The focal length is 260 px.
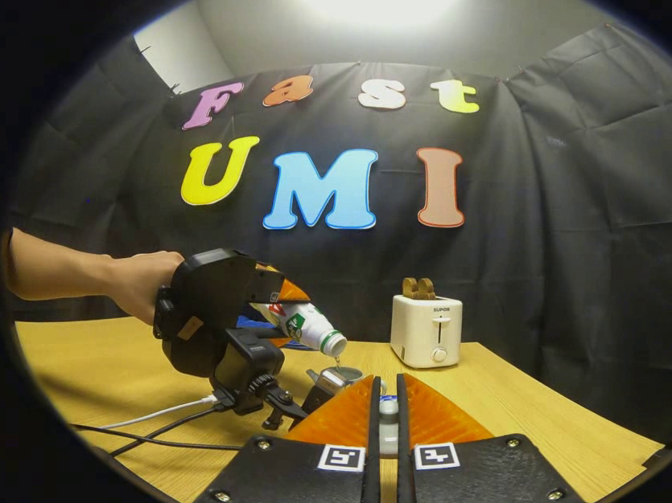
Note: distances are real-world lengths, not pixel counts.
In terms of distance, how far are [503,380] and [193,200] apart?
3.606ft

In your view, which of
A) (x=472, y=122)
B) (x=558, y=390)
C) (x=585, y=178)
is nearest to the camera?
(x=558, y=390)

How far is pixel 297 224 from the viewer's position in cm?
80.5

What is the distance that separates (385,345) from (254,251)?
52.9cm

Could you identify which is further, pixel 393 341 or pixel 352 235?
pixel 352 235

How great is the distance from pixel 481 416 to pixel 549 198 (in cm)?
68.6

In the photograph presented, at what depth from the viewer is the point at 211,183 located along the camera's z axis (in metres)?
0.859

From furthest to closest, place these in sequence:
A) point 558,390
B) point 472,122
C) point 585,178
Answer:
point 472,122
point 585,178
point 558,390

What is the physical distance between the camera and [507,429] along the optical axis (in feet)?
0.611

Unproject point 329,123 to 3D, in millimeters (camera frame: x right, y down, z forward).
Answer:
(-46, -546, 857)

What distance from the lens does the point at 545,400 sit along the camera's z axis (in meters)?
0.225

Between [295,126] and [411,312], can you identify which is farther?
[295,126]

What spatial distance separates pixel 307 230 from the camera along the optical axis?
79.8cm

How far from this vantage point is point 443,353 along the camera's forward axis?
0.450m

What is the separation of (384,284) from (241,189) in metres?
0.618

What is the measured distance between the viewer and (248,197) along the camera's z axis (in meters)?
0.846

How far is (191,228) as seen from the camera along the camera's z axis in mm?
845

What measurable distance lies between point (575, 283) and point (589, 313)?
0.331 ft

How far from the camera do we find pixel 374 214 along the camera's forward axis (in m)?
0.770

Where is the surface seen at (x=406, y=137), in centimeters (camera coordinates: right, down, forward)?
(22.6, -45.9, 79.7)

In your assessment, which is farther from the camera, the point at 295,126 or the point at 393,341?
the point at 295,126

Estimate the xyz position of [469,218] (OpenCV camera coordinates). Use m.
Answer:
(0.416, -0.124, 0.726)

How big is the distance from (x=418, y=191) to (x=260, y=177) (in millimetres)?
541
